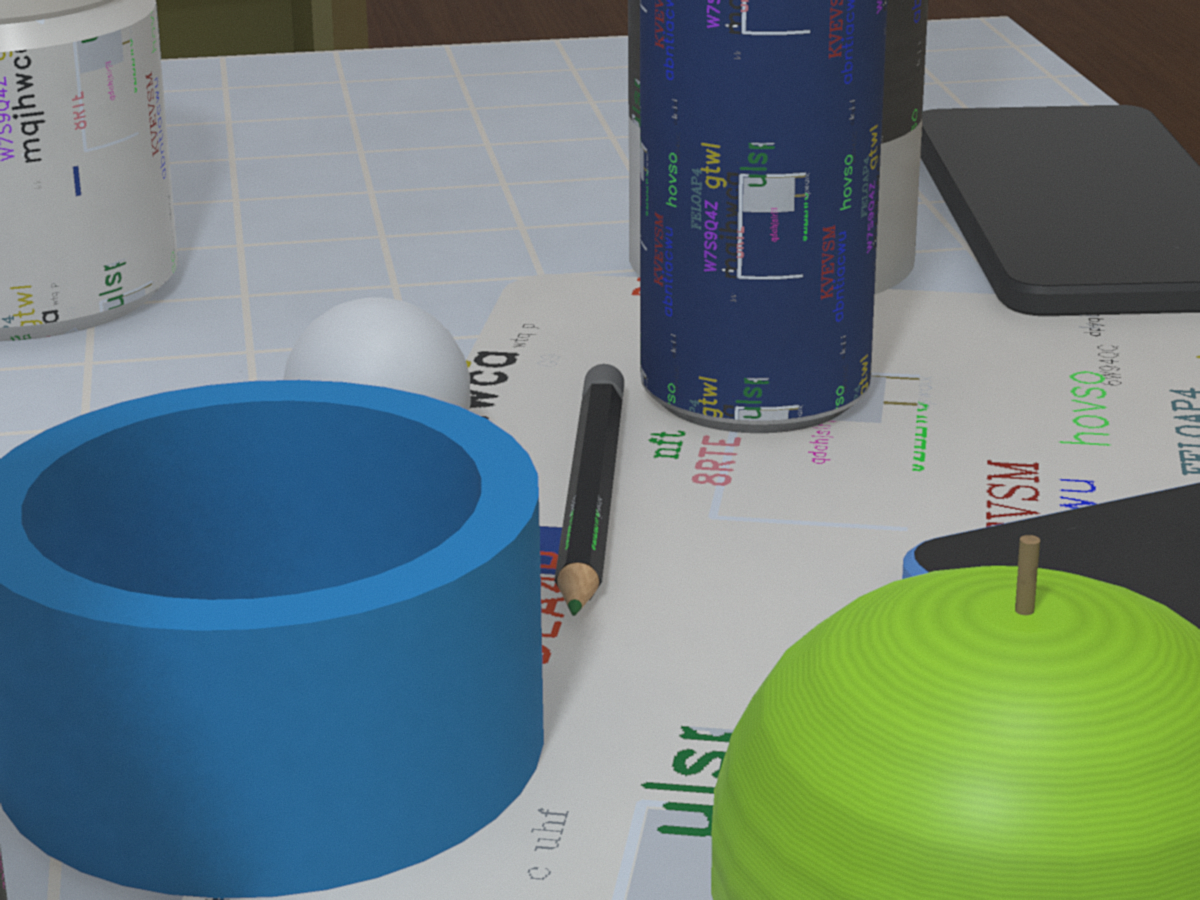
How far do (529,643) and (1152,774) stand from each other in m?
0.135

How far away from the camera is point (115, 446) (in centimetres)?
42.6

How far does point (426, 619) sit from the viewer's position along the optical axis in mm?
371

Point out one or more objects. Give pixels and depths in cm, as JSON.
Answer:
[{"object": "phone", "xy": [1071, 206], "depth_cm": 65.2}]

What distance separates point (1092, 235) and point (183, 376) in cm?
23.8

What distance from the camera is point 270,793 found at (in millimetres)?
371

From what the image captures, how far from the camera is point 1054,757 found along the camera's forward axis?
0.289 meters

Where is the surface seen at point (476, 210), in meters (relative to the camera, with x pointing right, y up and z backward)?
(-0.035, 0.068, -0.682)

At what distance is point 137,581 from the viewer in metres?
0.439

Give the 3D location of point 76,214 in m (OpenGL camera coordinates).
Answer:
(-0.127, 0.057, -0.583)

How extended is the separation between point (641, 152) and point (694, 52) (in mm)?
34

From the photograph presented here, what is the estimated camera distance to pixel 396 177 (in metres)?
0.710

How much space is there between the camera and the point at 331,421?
0.437 metres

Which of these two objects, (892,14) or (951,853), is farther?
(892,14)

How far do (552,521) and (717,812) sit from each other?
7.24 inches

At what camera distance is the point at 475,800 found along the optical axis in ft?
1.286

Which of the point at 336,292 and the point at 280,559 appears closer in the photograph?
the point at 280,559
